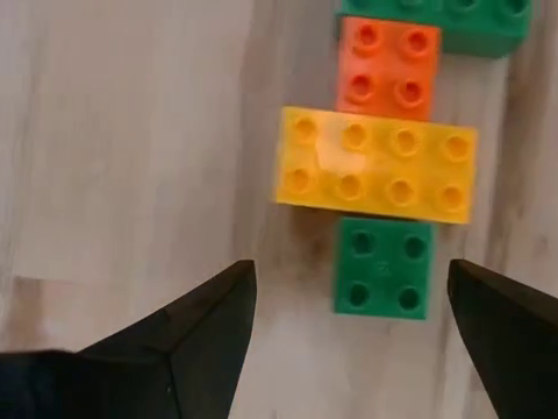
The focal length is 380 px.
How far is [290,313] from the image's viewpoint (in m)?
0.14

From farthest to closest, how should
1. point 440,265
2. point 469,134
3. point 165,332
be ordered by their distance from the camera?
1. point 440,265
2. point 469,134
3. point 165,332

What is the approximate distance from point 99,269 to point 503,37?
0.17 m

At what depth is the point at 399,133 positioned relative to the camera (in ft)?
0.39

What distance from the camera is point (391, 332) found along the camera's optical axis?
137mm

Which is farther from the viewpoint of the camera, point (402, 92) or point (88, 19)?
point (88, 19)

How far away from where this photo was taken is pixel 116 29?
0.15 metres

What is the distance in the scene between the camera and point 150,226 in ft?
0.48

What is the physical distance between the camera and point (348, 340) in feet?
0.46

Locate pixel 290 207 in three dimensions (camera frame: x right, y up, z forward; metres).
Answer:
(0.005, 0.001, 0.141)

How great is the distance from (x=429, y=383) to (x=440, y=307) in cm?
2.9

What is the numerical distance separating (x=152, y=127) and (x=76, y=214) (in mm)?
44

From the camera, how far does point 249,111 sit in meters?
0.14

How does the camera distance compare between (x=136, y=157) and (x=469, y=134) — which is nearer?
(x=469, y=134)

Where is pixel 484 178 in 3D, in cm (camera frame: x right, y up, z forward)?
(7.7, 1.2, 13.4)

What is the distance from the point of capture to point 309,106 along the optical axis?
0.461 feet

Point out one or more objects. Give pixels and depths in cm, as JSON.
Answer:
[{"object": "orange cube", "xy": [387, 68], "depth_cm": 11.9}, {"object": "long yellow brick", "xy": [378, 163], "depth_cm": 11.8}]
